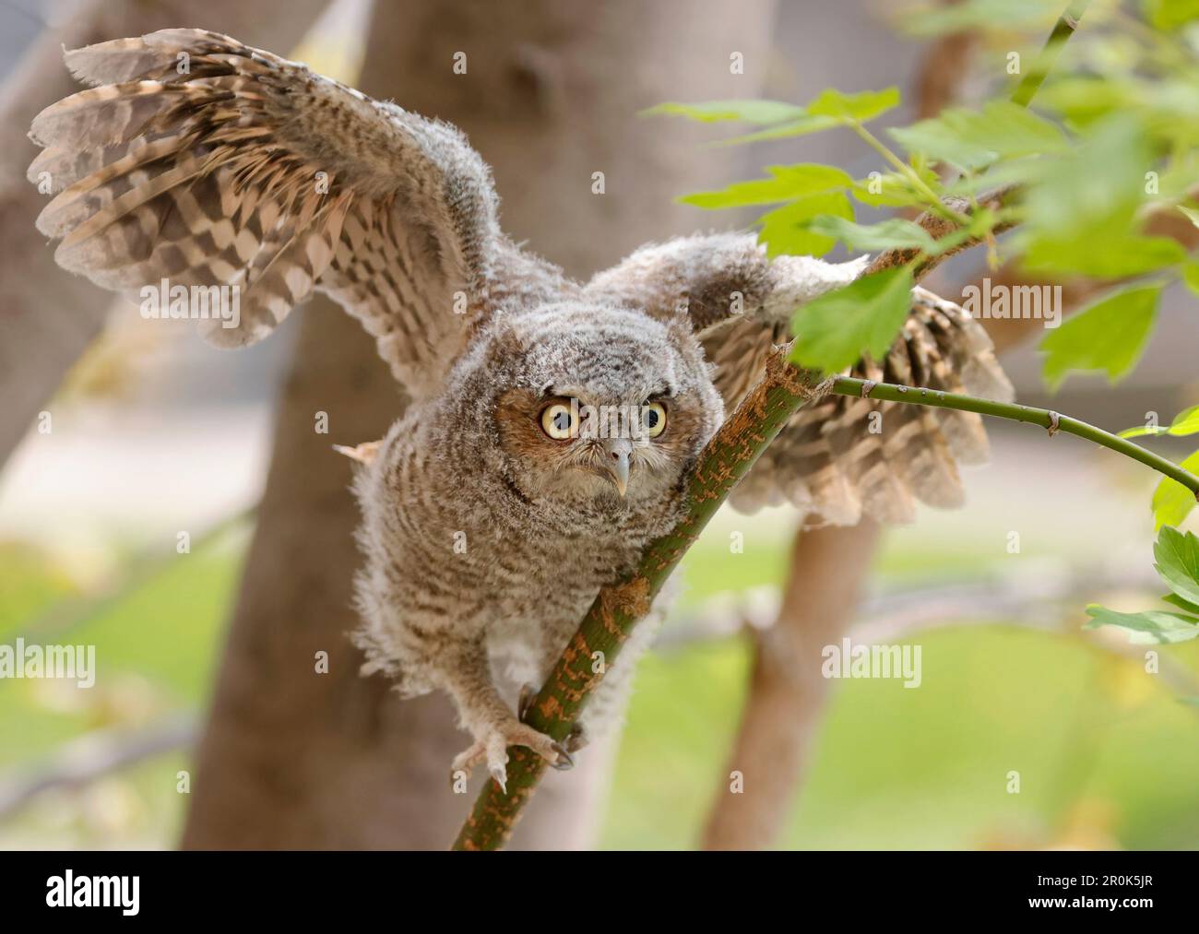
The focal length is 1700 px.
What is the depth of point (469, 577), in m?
0.48
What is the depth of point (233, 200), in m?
0.48
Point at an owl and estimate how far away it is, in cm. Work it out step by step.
Location: (475, 352)
Edge pixels: (43, 115), (907, 518)
Size in the image = sqrt((907 - 43)^2 + (518 - 115)^2) = 953 px
Physical size ≈ 27.0 cm
Distance = focal length * physical size / size in the image = 1700 * 27.0 / 953 = 48.2 cm
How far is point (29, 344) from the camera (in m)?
0.60
